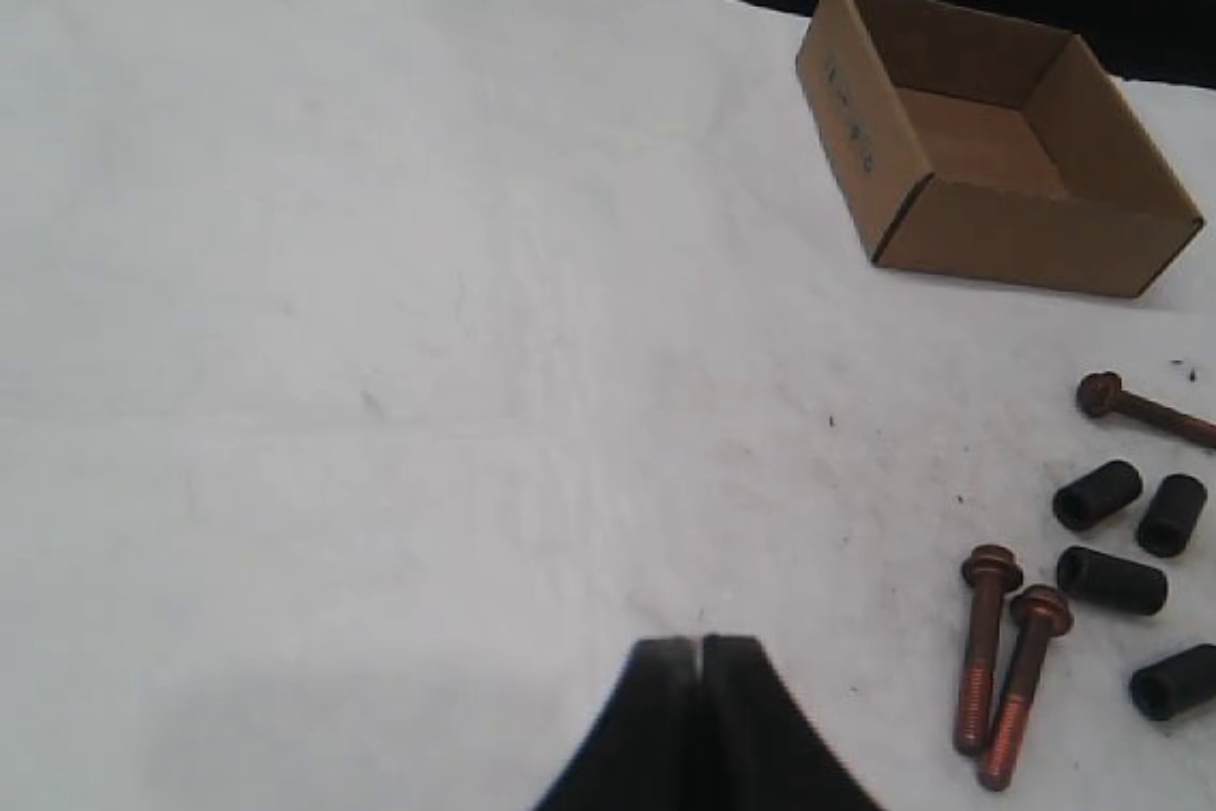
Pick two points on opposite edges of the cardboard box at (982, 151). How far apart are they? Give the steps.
Real span: about 18.1 cm
Edge pixels: (811, 106), (1195, 207)
Apparent span = sqrt((1195 - 811)^2 + (207 - 106)^2) = 397 px
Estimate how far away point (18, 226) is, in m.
0.327
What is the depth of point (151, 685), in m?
0.253
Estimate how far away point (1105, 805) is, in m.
0.320
